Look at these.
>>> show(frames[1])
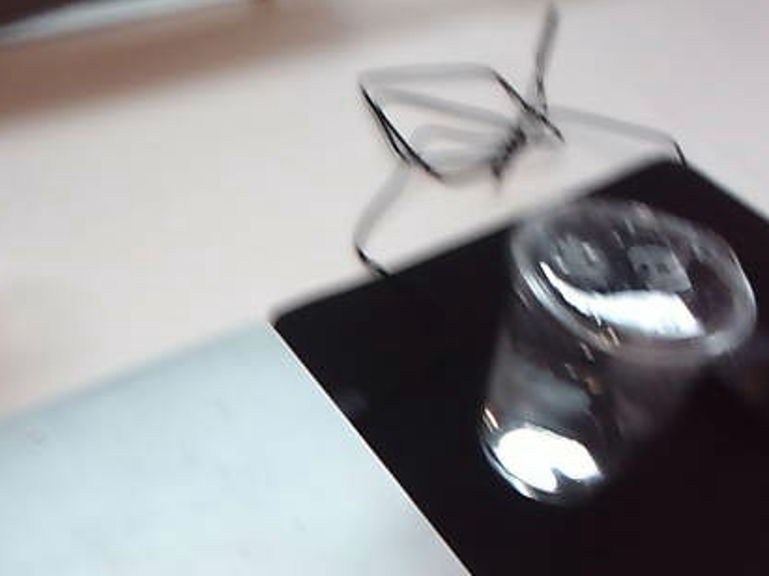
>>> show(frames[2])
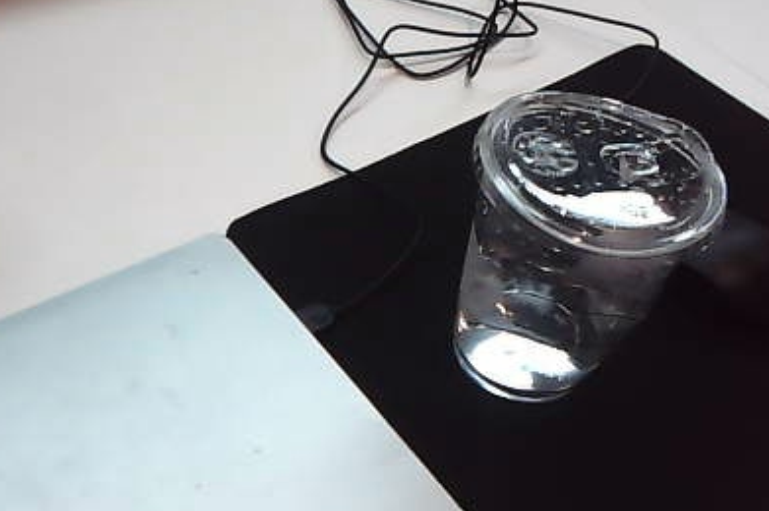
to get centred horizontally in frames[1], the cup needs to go left.
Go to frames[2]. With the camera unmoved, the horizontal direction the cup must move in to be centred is left.
